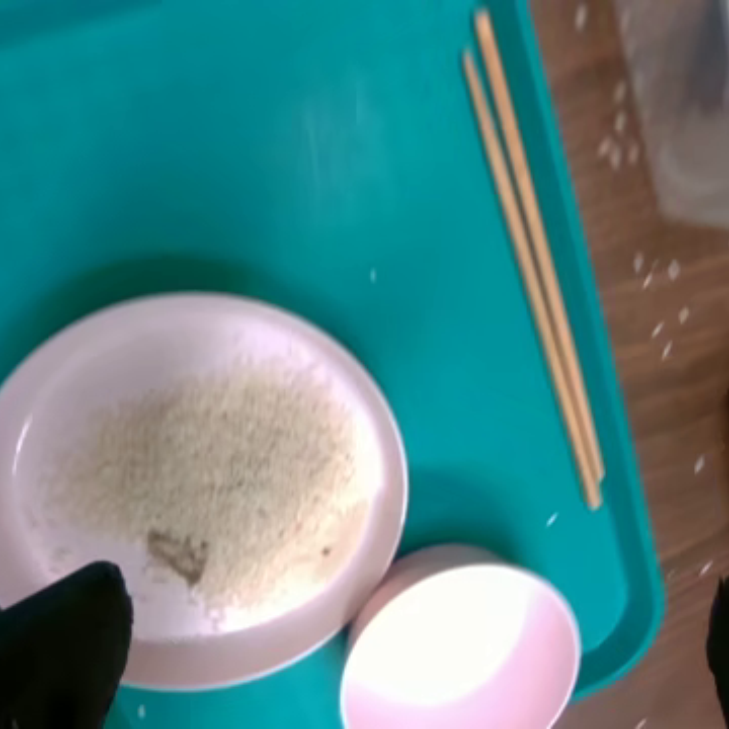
Question: After a pan to centre the teal tray at (53, 158) that goes twice as far as needed, on which side of centre does the teal tray at (53, 158) end up, right or left?
Answer: right

Question: Which way should the teal tray at (53, 158) slide to get farther from the centre of the photo, right or left?
Answer: left

